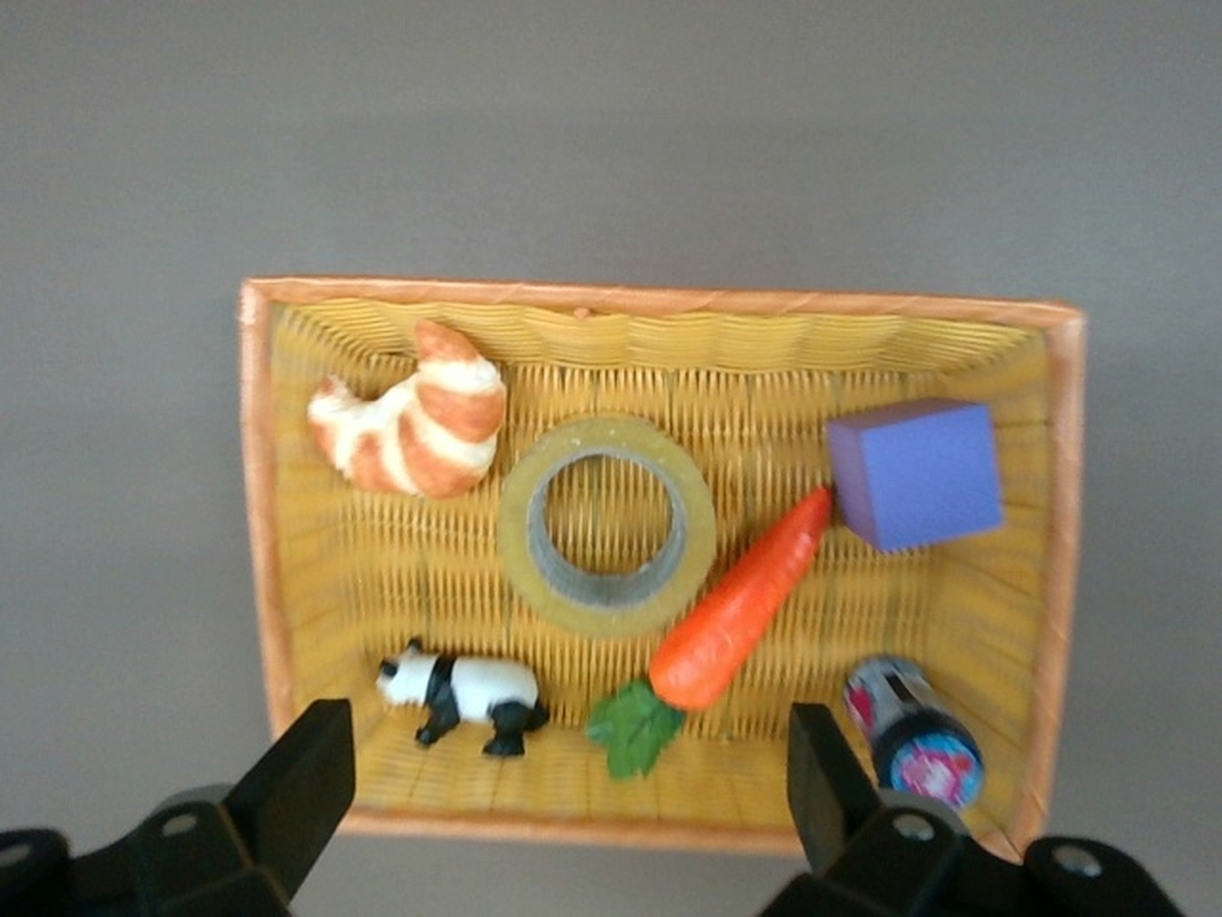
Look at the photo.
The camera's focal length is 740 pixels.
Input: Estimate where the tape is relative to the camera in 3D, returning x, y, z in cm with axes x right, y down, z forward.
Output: (-1.9, 6.9, 38.1)
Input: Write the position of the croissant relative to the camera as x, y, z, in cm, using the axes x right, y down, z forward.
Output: (-9.4, -1.4, 36.5)
